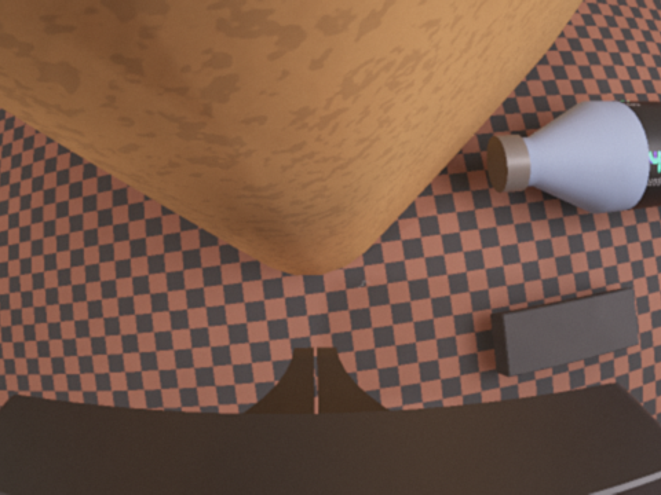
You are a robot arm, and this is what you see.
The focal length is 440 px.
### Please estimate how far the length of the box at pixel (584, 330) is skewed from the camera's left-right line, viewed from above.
about 7°

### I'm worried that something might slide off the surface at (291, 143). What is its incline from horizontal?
about 90°

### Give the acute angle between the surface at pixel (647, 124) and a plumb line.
about 76°

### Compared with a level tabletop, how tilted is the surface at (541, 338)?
about 0°

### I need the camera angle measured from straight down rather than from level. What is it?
about 8°

